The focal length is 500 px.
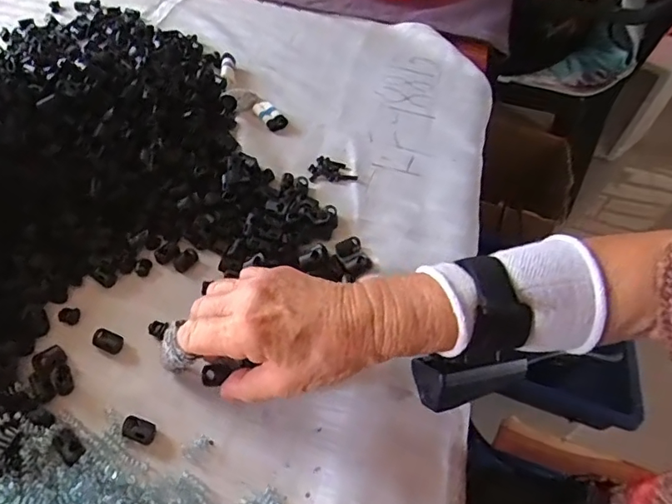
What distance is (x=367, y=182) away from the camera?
1.533 feet

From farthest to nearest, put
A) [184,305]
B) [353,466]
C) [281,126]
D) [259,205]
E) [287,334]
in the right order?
[281,126] → [259,205] → [184,305] → [353,466] → [287,334]

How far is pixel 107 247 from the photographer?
1.245ft

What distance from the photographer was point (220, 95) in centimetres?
50.1

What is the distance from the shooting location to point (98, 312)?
35.8 centimetres

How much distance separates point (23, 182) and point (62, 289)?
8.6 centimetres

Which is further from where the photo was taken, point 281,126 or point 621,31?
point 621,31

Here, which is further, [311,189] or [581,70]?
[581,70]

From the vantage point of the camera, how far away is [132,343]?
348mm

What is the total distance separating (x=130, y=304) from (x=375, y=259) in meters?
0.195

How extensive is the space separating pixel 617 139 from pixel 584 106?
0.282 m

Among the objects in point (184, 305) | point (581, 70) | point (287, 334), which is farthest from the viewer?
point (581, 70)

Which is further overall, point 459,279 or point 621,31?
point 621,31

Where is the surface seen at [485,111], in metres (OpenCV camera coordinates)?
(0.158, -0.152, 0.547)

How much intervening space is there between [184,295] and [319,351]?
5.71 inches

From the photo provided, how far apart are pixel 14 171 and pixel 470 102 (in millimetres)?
448

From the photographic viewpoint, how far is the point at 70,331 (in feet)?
1.130

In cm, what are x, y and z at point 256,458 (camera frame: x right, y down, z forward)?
(-5.1, 12.8, 31.8)

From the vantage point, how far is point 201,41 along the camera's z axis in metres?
0.594

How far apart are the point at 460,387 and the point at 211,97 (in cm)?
35.7

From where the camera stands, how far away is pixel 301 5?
26.22 inches

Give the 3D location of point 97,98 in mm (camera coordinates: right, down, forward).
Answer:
(-204, -131, 396)

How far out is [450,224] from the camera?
1.453 feet
